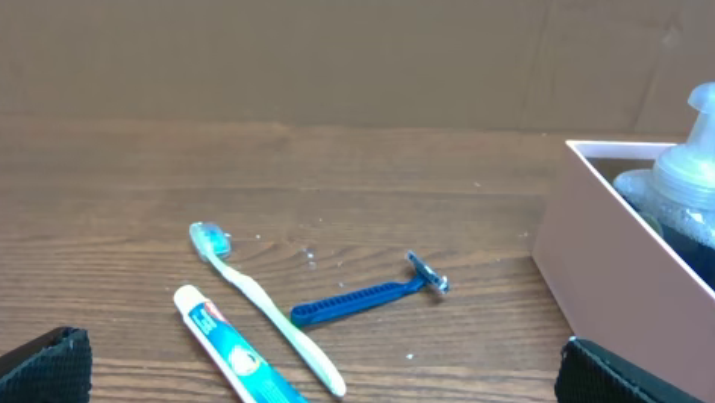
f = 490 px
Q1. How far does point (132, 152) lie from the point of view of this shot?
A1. Around 520mm.

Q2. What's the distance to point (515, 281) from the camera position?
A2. It's about 380mm away.

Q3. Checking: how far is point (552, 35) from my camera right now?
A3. The camera is 567mm from point (552, 35).

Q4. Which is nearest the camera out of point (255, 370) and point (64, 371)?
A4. Point (64, 371).

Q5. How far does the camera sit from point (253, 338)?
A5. Point (253, 338) sits about 313mm away.

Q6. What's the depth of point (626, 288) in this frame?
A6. 282mm, roughly.

